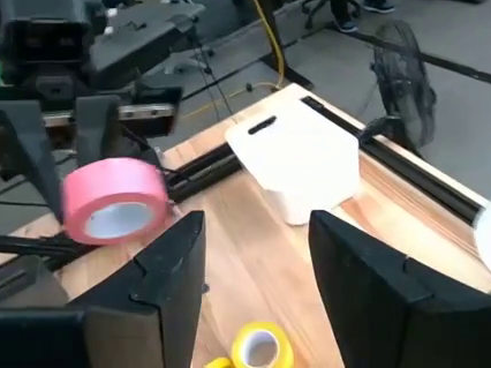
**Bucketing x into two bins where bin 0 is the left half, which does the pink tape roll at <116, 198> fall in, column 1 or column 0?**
column 0

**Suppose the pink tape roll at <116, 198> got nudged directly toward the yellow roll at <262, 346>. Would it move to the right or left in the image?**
right

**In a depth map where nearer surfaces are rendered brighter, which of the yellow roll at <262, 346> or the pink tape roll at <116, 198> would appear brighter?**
the pink tape roll

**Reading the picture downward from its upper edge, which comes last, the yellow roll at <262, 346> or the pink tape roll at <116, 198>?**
the yellow roll

